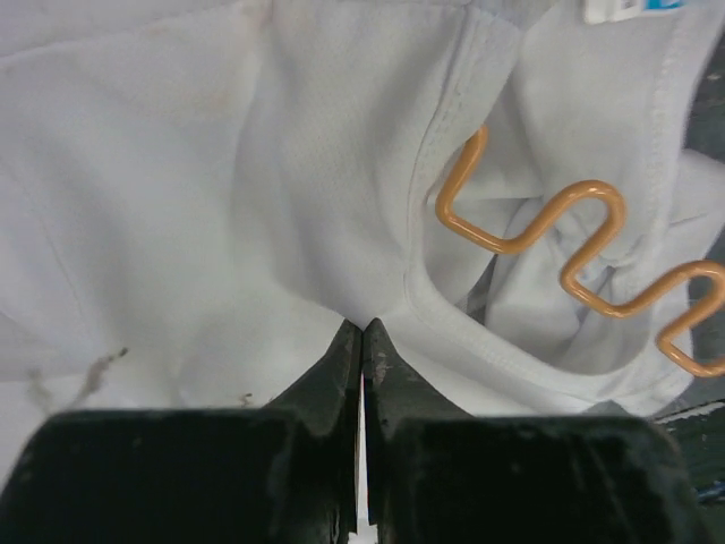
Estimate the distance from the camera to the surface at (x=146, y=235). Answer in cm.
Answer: About 18.0 centimetres.
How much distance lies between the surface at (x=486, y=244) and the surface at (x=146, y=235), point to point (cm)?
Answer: About 14.2 centimetres.
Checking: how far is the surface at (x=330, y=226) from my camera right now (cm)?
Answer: About 15.7 centimetres.
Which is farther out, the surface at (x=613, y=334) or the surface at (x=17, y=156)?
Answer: The surface at (x=613, y=334).
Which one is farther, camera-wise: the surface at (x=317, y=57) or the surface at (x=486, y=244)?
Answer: The surface at (x=486, y=244).
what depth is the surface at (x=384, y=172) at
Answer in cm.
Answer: About 14.6 centimetres.
